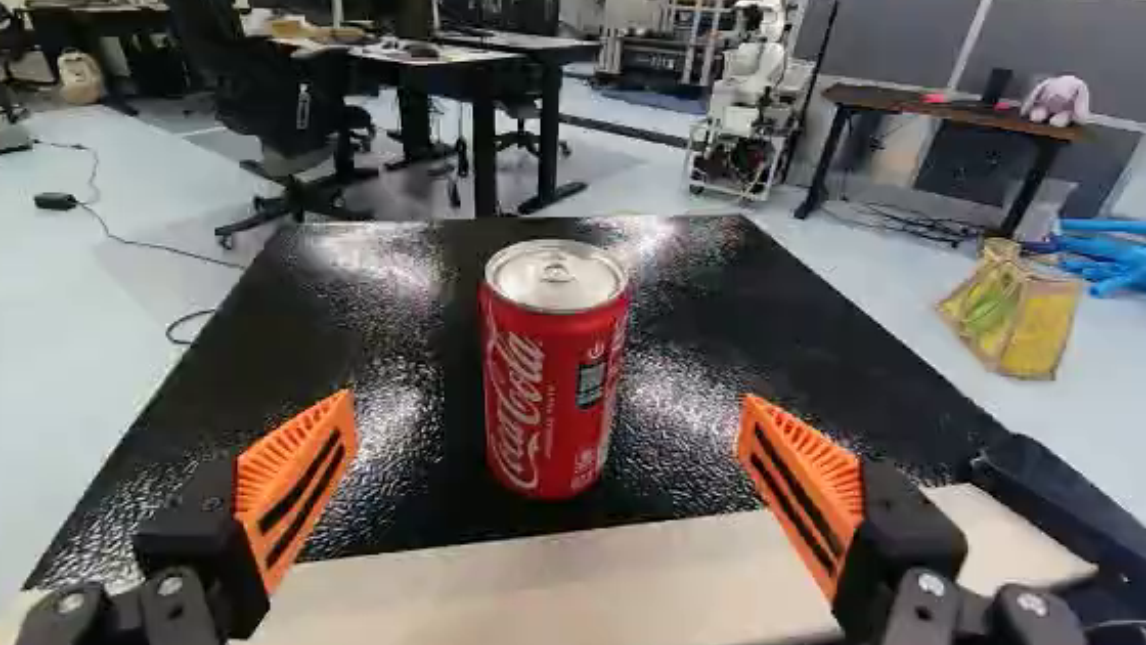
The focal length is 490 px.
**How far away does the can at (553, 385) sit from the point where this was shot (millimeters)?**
185 millimeters

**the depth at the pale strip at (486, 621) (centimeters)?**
18.1 centimeters

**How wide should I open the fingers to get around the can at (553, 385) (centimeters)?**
5.6 centimeters

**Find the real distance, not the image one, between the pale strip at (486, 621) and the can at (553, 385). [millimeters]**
91 millimeters

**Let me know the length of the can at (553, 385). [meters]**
0.114 meters

